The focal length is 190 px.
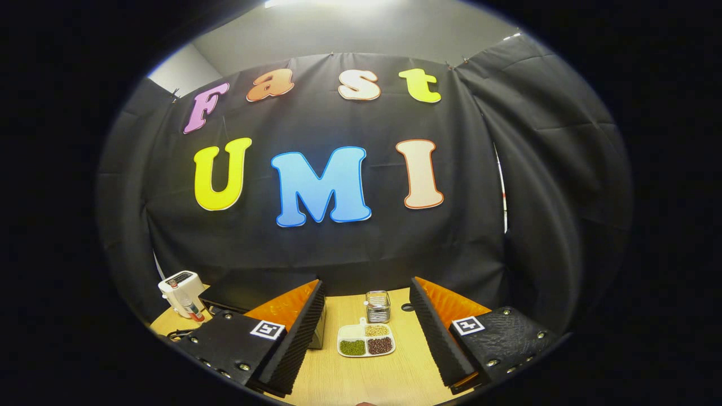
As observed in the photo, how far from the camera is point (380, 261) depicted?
65.0 centimetres

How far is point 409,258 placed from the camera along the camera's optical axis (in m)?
0.665

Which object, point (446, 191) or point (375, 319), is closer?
point (375, 319)

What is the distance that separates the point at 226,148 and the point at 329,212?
526 millimetres

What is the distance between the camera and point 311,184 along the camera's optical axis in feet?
1.972

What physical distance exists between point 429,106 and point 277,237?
2.940ft

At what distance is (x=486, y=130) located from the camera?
63.9 cm

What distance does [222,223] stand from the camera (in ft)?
1.806

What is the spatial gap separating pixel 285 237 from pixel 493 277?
3.165 ft

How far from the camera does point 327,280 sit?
0.627 m

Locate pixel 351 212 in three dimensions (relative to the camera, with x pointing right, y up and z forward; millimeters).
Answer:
(-36, -21, 625)

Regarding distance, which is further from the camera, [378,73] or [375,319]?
[378,73]

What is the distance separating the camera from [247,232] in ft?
1.876

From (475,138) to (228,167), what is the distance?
106.1 centimetres

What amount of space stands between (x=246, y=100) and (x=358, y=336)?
110.2cm

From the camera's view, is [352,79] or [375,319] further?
[352,79]

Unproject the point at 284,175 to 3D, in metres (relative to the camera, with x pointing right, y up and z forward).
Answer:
(-0.275, 0.126, 0.586)

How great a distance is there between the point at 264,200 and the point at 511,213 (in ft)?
3.292

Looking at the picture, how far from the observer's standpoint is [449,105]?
0.676 meters

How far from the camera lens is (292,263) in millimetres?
604

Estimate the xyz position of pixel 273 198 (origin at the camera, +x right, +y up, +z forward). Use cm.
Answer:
(-31.5, 3.3, 58.5)
